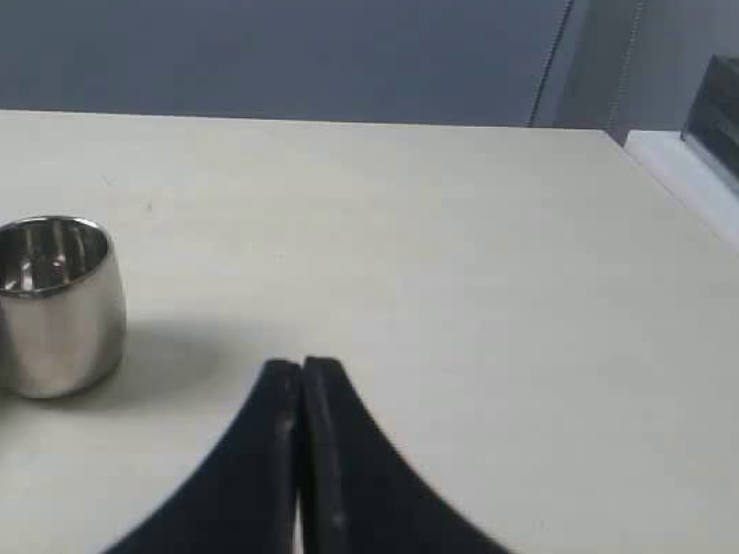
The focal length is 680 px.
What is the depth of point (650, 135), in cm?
66.7
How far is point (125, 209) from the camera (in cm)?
51.6
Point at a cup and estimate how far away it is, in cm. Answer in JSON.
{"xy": [46, 311], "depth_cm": 31.8}
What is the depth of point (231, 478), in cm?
7.9
